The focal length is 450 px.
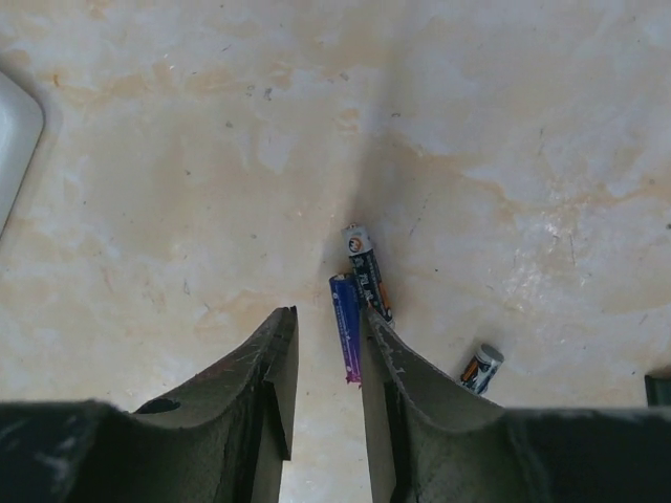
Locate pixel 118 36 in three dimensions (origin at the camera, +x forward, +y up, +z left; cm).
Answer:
(16.9, 8.1, 8.1)

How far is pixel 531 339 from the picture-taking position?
16.9 cm

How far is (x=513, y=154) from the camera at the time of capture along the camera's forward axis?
0.153 meters

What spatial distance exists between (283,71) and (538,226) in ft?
0.344

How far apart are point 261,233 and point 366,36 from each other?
0.266ft

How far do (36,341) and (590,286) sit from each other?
247 millimetres

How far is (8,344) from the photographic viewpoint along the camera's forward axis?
0.736 feet

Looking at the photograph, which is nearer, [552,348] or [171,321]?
[552,348]

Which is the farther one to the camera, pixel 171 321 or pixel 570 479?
pixel 171 321

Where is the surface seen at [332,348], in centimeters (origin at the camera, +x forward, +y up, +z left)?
(18.7, -4.0, 0.1)

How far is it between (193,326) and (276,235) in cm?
5.9

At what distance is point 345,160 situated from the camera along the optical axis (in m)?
0.165

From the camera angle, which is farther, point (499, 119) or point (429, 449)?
point (499, 119)

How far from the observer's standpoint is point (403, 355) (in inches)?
3.92

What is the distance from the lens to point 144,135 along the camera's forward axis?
0.178 m

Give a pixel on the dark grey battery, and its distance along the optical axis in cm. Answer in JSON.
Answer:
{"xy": [367, 270], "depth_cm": 16.7}

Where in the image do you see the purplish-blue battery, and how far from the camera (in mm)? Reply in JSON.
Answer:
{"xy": [346, 330], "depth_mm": 173}

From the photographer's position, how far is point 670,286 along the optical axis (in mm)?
154

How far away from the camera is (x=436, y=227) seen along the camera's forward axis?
165 mm
